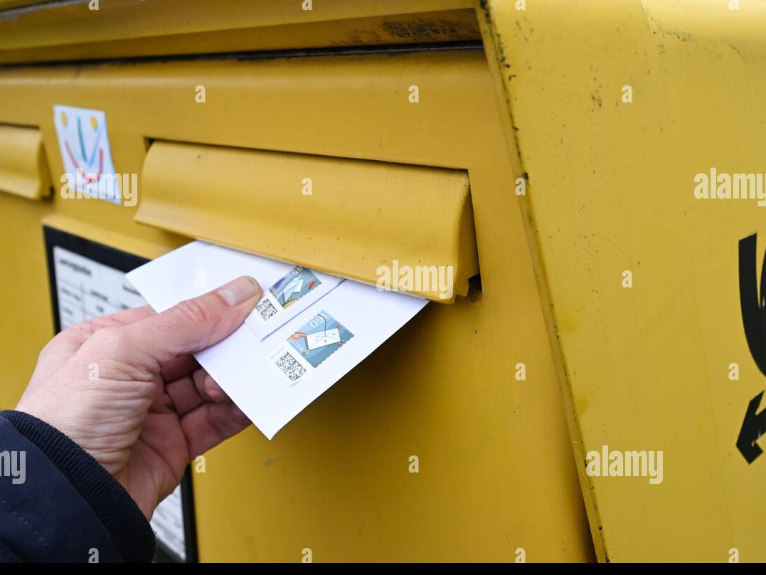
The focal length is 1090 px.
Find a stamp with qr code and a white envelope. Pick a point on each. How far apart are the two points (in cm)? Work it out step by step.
Stamp with qr code: at (310, 346), depth ~ 68.5 cm
White envelope: at (257, 354), depth ~ 70.4 cm
Offset in the image plane ~ 3.6 cm
Depth offset = 70.4 - 68.5 = 1.9 cm
Straight-line distance = sqrt(offset in the image plane**2 + depth offset**2) = sqrt(3.6**2 + 1.9**2) = 4.1 cm
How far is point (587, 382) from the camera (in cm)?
59.3
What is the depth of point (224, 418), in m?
0.85
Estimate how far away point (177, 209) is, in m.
0.82
